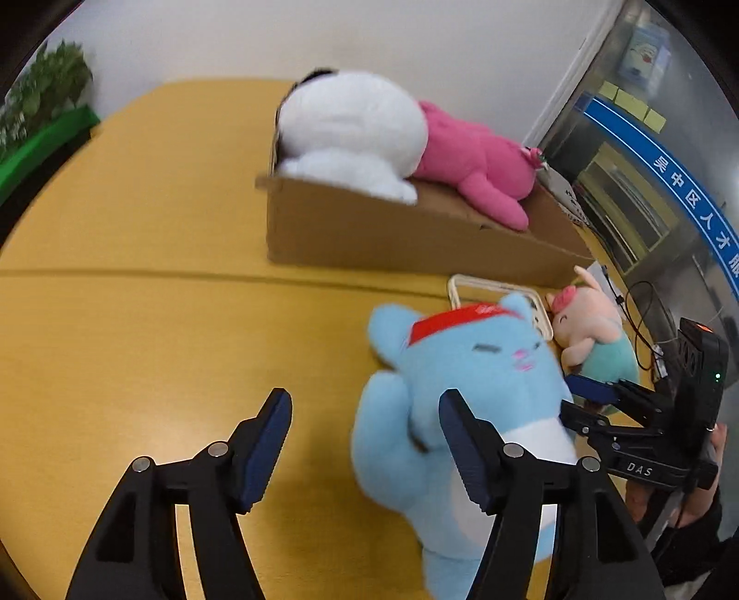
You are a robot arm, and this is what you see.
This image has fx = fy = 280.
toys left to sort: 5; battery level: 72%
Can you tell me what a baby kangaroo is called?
A joey

Need to know if point [406, 163] is further from the camera than the yellow table @ [139, 332]. Answer yes or no.
yes

Say the depth of point [231, 471]. Answer in a sentence.
The depth at point [231, 471] is 0.067 m.

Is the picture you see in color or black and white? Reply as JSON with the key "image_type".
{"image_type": "color"}

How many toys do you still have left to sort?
I have 5 toys left to sort.

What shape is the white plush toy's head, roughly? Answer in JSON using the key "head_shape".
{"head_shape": "round"}

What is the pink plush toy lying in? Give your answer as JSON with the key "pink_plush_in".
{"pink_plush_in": "an open cardboard box"}

